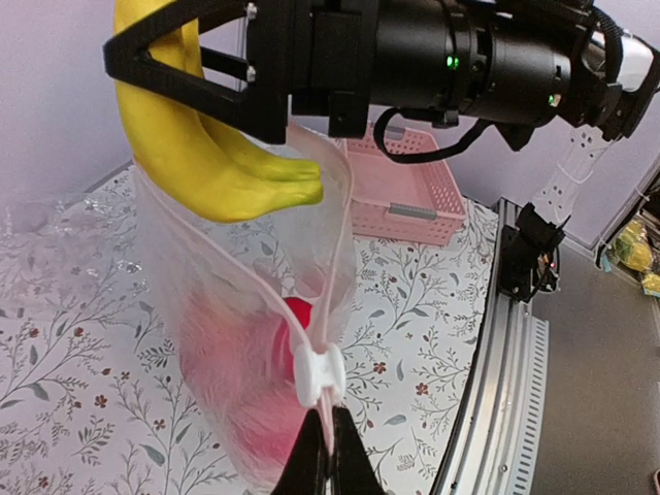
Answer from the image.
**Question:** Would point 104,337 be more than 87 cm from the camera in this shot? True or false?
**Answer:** false

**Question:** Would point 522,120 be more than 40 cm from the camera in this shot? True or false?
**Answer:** false

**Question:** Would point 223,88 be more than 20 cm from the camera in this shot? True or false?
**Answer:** false

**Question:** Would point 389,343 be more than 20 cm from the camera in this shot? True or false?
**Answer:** true

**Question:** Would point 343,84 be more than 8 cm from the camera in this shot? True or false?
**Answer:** true

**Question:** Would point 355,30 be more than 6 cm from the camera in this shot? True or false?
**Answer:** true

